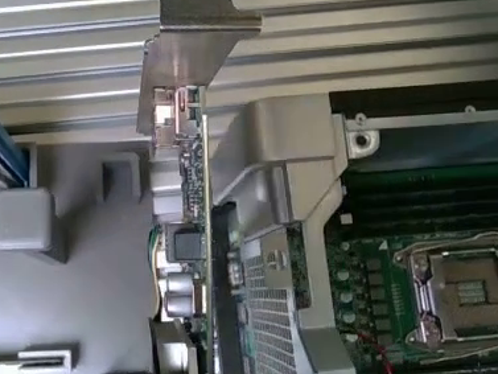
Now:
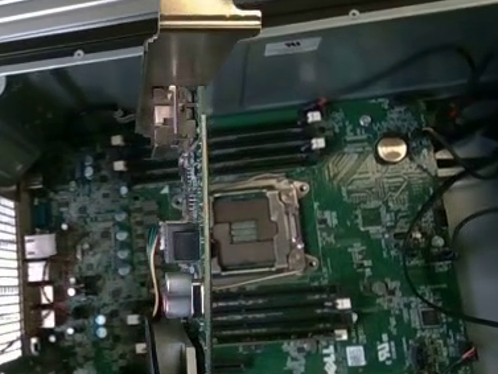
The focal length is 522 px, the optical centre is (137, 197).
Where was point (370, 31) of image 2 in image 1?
out of view
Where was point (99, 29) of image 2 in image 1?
[492, 84]
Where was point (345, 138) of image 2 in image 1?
out of view
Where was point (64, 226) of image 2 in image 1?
hidden
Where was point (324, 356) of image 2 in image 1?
out of view
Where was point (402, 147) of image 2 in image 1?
out of view
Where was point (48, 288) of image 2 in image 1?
hidden
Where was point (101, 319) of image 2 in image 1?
out of view
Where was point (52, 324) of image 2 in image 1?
out of view
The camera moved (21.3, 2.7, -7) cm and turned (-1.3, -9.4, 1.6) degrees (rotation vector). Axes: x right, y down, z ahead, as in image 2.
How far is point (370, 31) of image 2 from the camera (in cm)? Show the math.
Match in image 1: out of view, so can't triangulate
Depth: about 26.7 cm
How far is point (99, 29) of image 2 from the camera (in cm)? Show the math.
Match in image 1: (492, 84)
Lens distortion: too large to triangulate
Depth: about 27.0 cm
